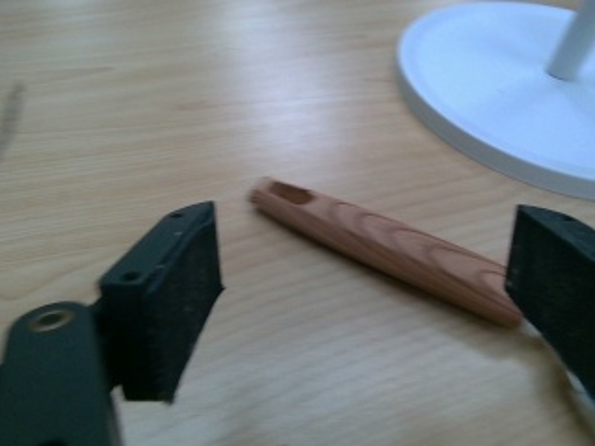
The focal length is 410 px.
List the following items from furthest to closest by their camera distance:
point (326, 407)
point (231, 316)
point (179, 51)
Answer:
point (179, 51) > point (231, 316) > point (326, 407)

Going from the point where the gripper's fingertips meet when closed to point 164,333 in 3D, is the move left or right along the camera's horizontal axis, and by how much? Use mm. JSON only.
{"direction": "left", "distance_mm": 40}

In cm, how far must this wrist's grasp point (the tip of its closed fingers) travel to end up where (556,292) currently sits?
4.9

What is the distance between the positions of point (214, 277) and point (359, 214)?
0.262 ft

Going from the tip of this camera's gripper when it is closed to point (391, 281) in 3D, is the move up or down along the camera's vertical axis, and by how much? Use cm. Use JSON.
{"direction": "down", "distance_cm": 2.2}

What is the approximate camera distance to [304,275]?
163mm

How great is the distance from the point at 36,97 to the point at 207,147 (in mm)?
112

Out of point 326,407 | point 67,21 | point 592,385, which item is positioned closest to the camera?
point 592,385

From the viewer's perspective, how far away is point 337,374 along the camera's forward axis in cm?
13.8

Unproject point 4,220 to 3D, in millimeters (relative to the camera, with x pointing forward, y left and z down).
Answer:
(183, 127, -1)

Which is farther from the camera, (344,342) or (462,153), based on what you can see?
(462,153)

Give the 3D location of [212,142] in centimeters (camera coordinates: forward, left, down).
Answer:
(21.7, 4.4, -4.3)

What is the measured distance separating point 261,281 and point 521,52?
0.24 m

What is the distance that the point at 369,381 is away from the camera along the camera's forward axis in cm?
13.6

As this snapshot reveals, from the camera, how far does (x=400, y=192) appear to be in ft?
0.63

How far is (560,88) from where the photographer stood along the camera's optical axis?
0.24 m

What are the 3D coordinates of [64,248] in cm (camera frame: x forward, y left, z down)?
(17.3, 9.6, 1.0)

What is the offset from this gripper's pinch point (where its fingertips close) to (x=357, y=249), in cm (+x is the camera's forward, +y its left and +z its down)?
(4.7, -0.7, 0.9)

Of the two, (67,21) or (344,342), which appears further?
(67,21)

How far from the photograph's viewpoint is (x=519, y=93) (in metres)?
0.23

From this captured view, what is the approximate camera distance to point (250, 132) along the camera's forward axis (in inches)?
8.71

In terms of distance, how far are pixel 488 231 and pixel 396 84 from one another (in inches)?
4.82

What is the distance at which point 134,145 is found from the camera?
214 mm

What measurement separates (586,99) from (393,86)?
11.6 cm

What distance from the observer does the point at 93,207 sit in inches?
7.38

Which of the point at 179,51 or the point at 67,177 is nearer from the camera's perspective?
the point at 67,177

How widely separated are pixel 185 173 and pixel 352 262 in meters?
0.09
